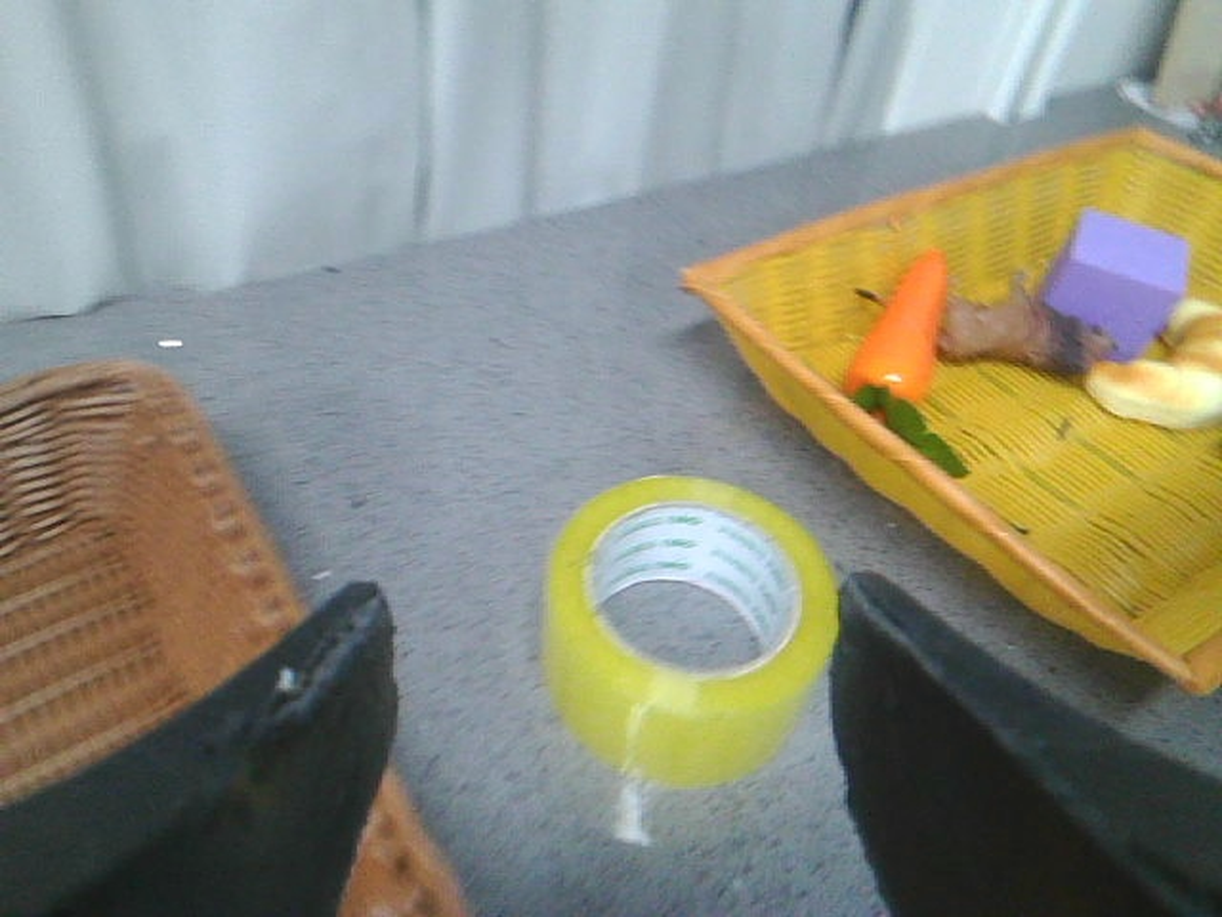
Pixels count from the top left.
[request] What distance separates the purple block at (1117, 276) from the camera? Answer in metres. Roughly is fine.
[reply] 0.52 metres
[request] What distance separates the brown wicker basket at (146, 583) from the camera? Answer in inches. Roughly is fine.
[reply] 14 inches
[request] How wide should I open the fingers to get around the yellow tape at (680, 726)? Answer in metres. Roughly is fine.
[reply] 0.10 metres
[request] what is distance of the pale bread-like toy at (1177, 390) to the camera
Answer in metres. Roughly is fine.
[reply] 0.50 metres
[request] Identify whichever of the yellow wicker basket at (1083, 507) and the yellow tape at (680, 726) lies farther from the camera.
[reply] the yellow wicker basket
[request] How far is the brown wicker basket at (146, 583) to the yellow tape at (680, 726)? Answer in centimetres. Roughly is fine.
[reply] 21 centimetres
